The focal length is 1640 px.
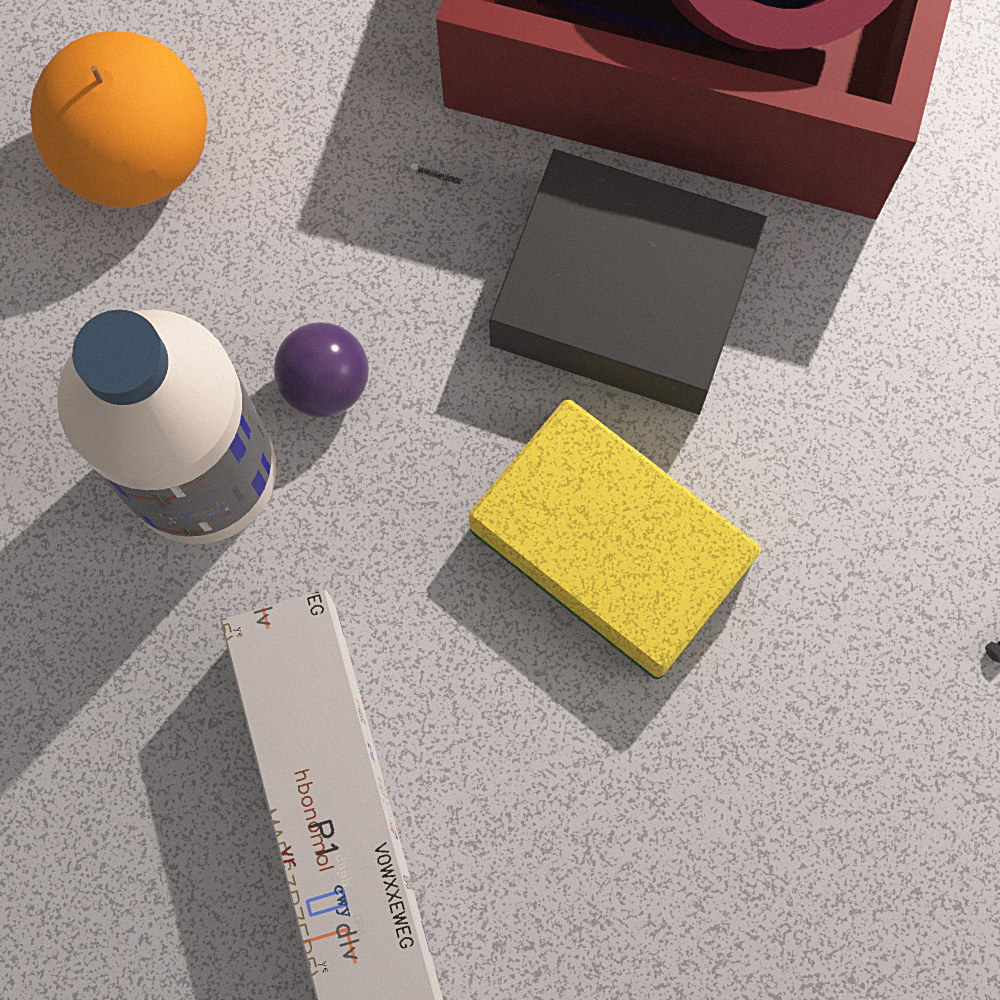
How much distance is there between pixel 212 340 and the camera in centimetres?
60.1

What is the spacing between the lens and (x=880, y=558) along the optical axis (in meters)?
0.689

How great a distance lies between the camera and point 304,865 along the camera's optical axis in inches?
24.43

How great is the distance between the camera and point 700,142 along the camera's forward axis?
27.75 inches

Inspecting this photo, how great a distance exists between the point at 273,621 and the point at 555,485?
127 mm

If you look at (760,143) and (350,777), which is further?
(760,143)

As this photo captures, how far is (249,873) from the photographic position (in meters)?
0.659

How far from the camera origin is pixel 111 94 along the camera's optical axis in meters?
0.670

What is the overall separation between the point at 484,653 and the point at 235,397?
158 mm

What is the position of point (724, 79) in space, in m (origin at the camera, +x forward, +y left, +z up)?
(0.661, -0.090, 0.169)

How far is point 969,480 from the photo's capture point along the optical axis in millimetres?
696

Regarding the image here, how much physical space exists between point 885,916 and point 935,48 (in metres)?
0.349

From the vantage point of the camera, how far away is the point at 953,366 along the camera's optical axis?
70.9 cm

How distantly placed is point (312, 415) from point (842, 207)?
251mm

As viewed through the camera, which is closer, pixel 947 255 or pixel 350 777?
pixel 350 777

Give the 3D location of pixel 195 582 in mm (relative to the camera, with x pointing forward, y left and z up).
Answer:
(689, 128, -35)

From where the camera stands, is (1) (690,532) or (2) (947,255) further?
(2) (947,255)
